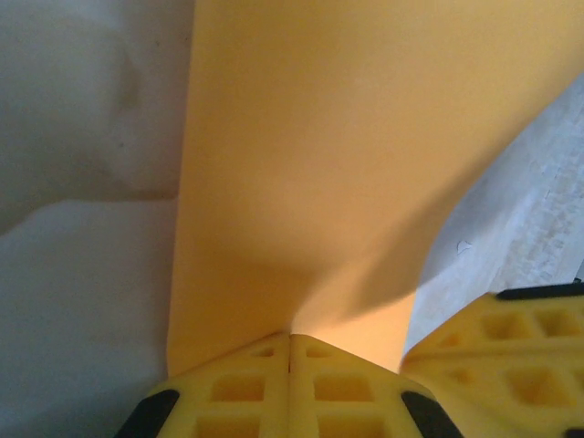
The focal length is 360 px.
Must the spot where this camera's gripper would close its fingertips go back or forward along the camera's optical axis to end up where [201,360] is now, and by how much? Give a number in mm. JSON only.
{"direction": "back", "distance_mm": 18}

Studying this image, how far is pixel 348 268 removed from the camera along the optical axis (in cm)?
10.0

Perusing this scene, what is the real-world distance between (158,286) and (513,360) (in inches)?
3.23

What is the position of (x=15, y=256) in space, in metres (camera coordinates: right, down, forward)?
(-0.035, 0.005, 0.046)

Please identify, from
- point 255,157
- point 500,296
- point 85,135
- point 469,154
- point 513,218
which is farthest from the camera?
point 513,218

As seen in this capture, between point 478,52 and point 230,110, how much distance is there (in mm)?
87

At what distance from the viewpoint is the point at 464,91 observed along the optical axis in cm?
10.9

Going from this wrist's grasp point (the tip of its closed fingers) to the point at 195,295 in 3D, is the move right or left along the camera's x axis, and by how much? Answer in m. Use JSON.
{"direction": "left", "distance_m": 0.018}

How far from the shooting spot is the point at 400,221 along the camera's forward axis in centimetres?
11.0

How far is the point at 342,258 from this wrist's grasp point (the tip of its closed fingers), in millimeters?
28

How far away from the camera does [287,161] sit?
0.072 meters

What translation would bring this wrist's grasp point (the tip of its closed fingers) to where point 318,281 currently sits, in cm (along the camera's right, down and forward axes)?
(0.8, -1.9, -0.1)

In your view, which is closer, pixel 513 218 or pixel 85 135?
pixel 85 135

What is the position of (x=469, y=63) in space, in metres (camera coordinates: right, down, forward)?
(0.054, -0.047, 0.105)

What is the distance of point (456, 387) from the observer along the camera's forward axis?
0.273ft

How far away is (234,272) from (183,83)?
0.122 feet

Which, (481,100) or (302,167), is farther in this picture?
(481,100)

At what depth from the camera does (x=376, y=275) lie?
0.112 m

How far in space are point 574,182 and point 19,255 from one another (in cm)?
33.1

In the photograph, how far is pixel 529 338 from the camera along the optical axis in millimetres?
88

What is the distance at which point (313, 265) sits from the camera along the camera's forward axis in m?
0.089

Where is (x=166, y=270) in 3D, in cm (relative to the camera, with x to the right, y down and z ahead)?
(-2.1, 0.8, 6.2)

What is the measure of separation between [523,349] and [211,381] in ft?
0.242

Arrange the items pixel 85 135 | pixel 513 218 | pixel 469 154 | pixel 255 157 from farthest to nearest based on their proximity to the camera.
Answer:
pixel 513 218
pixel 469 154
pixel 255 157
pixel 85 135

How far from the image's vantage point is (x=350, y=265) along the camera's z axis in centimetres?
10.0

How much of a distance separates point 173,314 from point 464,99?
10.4cm

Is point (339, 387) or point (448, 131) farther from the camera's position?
point (448, 131)
